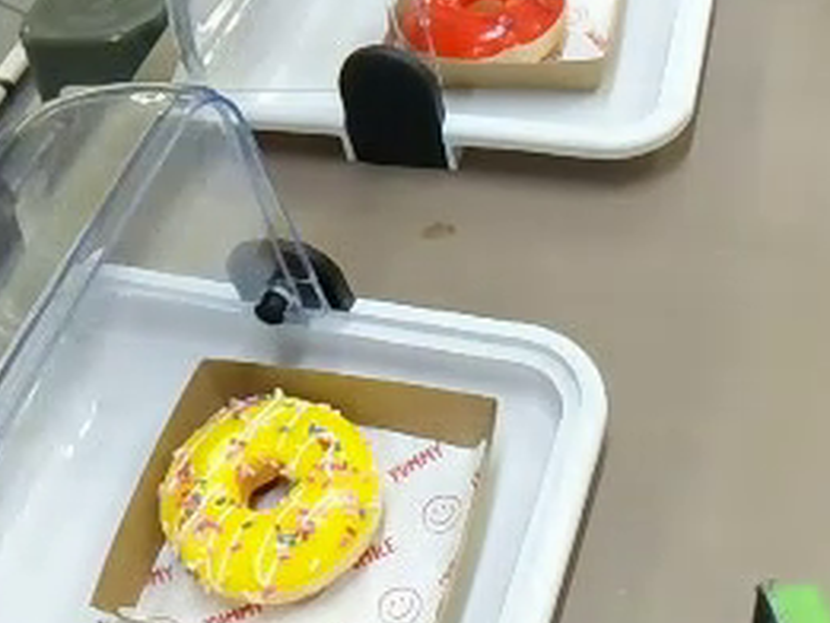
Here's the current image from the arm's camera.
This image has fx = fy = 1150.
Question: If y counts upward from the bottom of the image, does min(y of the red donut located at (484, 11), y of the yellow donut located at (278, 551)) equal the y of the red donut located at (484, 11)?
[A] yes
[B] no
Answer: B

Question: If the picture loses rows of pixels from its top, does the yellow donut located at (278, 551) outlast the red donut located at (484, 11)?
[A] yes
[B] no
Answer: A

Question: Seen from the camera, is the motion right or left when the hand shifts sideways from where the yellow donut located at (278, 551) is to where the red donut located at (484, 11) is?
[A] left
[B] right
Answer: B

